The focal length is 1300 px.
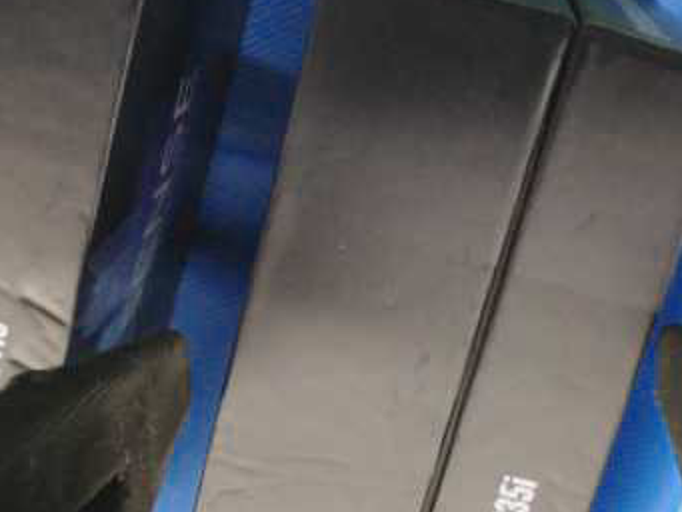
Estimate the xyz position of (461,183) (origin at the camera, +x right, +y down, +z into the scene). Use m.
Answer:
(0.015, -0.009, 0.161)

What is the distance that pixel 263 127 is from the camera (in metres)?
0.25

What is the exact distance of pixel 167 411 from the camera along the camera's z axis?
0.508ft

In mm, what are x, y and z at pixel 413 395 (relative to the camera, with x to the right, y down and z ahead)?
(9, 18, 170)

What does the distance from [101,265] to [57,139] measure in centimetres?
2.1

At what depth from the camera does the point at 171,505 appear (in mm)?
274

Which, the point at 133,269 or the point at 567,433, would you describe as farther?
the point at 133,269

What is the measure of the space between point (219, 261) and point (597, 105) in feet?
0.37

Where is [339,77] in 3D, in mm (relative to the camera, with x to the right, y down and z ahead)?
(0, -22, 160)

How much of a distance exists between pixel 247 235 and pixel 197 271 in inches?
0.48

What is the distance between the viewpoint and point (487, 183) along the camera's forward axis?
0.528ft

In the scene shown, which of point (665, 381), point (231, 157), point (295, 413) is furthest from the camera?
point (231, 157)

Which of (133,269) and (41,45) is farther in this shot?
(133,269)

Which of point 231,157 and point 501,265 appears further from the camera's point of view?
point 231,157

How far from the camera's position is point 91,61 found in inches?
6.44

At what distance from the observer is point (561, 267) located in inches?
6.40

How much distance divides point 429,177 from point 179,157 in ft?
0.21

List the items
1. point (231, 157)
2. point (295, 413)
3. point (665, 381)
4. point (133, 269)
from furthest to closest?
1. point (231, 157)
2. point (133, 269)
3. point (295, 413)
4. point (665, 381)

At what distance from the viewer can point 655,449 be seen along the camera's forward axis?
0.26 meters

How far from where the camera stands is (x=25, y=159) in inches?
6.58

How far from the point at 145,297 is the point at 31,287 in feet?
0.16

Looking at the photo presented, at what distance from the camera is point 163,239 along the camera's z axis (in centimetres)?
22.2
